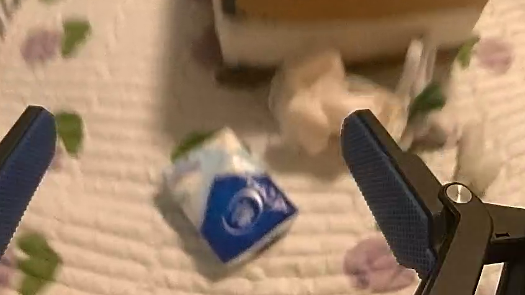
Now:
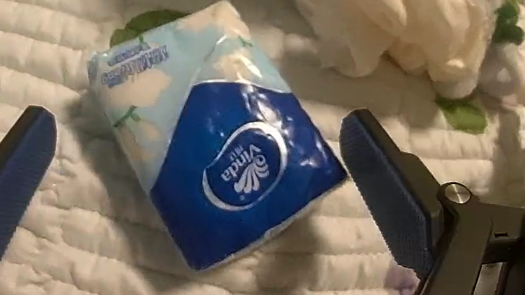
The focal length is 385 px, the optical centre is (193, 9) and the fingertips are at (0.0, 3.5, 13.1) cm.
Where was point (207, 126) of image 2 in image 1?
[222, 196]
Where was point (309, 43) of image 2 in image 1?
[282, 139]
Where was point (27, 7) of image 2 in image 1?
[119, 143]
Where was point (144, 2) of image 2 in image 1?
[186, 131]
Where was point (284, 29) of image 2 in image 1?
[268, 131]
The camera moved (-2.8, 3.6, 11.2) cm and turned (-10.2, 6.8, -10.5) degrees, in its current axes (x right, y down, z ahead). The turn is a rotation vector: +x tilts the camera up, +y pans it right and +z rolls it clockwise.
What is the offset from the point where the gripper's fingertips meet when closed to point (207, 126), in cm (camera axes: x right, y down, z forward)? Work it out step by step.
In image 1: (222, 196)
Lens distortion: noticeable, but triangulation still works here
Corrected for the turn = (222, 196) rotated by (10.2, -6.8, 10.5) degrees = (150, 116)
Parallax in x = 150 − 207 = -57 px
Pixels from centre = 150 − 193 = -43 px
Depth = (focal length × move right − pixels from centre × move ahead) ÷ parallax = (385 × (-2.8) − (-43) × 11.2) ÷ (-57) = (-1078 − (-481.6)) ÷ (-57) = -596.4 ÷ (-57) = 10.5 cm
Right of the camera = (x − centre x) × depth ÷ focal length = (207 − 193) × 10.5 ÷ 385 = 0.4 cm
Down from the camera = (y − centre y) × depth ÷ focal length = (126 − 9) × 10.5 ÷ 385 = 3.2 cm
From the fingertips = (right, down, depth) − fingertips = (0.4, 3.2, 10.5) − (0.0, 3.5, 13.1) = (0.4, -0.3, -2.6) cm
Between the fingers? yes
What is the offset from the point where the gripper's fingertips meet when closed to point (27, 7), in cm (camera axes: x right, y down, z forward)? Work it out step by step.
In image 1: (119, 143)
Lens distortion: too large to triangulate
Depth ≈ 14.7 cm
Right of the camera ≈ -6.8 cm
Down from the camera ≈ -0.1 cm
From the fingertips = (right, down, depth) − fingertips = (-6.8, -0.1, 14.7) − (0.0, 3.5, 13.1) = (-6.8, -3.6, 1.6) cm
Between the fingers? no
